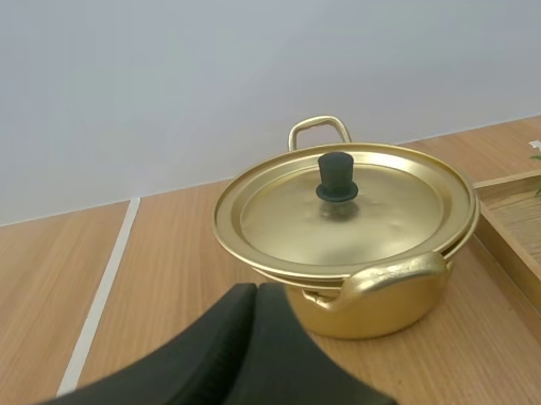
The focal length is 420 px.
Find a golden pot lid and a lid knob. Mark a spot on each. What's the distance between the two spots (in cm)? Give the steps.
Golden pot lid: at (398, 203), depth ≈ 26.5 cm
Lid knob: at (336, 166), depth ≈ 26.3 cm
Offset in the image plane ≈ 4.6 cm
Depth offset = 26.5 - 26.3 = 0.2 cm
Straight-line distance = √(offset in the image plane² + depth offset²) = √(4.6² + 0.2²) = 4.6 cm
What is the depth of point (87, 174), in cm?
45.4
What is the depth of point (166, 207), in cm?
45.2
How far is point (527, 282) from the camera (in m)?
0.274
